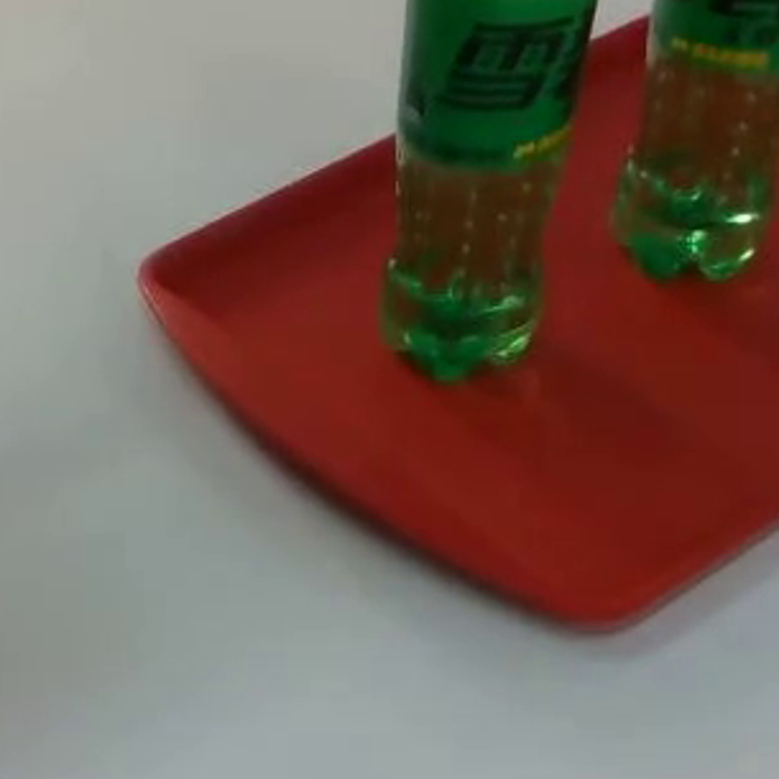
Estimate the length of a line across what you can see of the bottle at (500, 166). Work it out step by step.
Physical size ≈ 5.5 cm
Endpoints: (399, 158), (560, 171)
Size in the image = √((560 − 399)² + (171 − 158)²) = 162 px
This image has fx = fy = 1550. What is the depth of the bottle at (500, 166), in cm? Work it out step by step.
Depth = focal length × physical size / size in the image = 1550 × 5.5 / 162 = 52.6 cm
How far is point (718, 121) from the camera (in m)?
0.584
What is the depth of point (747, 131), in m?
0.586
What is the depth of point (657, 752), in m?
0.483
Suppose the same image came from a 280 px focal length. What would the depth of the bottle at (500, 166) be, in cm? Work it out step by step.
Depth = focal length × physical size / size in the image = 280 × 5.5 / 162 = 9.5 cm
